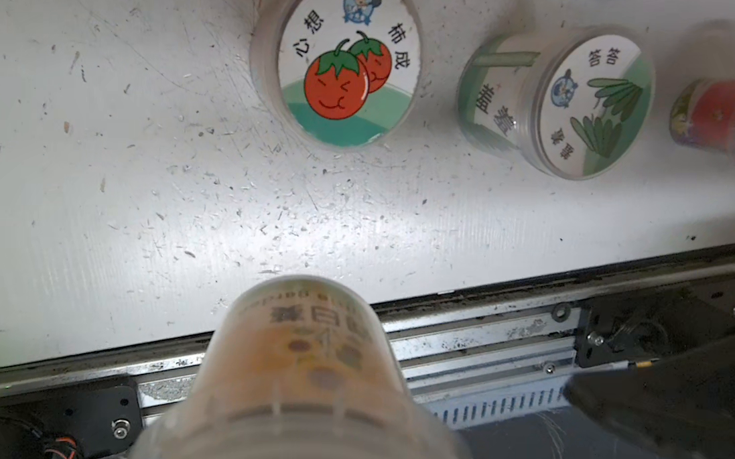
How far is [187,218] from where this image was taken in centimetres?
30.4

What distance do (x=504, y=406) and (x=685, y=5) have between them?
353mm

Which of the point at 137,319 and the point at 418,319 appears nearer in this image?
the point at 137,319

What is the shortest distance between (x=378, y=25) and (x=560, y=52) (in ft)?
0.359

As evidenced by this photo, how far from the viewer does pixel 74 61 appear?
9.84 inches

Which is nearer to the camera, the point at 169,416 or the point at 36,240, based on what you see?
the point at 169,416

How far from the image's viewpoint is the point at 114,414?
0.314 m

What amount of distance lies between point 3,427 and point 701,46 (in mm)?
606

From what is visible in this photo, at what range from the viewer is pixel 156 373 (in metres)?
0.330

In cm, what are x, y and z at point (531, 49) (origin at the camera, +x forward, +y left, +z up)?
(29.2, -9.6, 10.1)

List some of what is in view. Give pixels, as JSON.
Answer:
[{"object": "seed container", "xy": [305, 384]}]

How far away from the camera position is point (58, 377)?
29.8 cm

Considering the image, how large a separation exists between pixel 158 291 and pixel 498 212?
280 millimetres

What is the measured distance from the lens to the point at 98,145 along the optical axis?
0.880 feet

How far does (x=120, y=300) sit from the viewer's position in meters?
0.303

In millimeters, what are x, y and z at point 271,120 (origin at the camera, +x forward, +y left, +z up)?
(304, 68, 70)

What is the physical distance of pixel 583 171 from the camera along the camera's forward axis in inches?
11.83

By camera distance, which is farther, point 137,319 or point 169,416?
point 137,319
